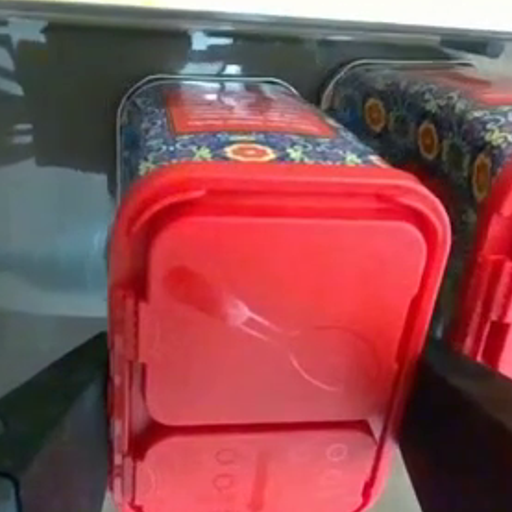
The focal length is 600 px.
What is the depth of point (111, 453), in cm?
9.2
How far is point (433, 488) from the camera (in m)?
0.087
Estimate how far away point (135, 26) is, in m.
0.147
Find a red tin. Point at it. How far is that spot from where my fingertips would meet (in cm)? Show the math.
Where the fingertips would meet: at (257, 356), depth ≈ 10.9 cm
Red tin: at (272, 352), depth ≈ 8.5 cm
Forward = object depth - fingertip depth = 8.5 - 10.9 = -2.4 cm
Right of the fingertips ≈ 0.0 cm
Down from the fingertips ≈ -0.5 cm
Straight-line distance = sqrt(forward^2 + right^2 + down^2) = sqrt((-2.4)^2 + 0.0^2 + (-0.5)^2) = 2.5 cm
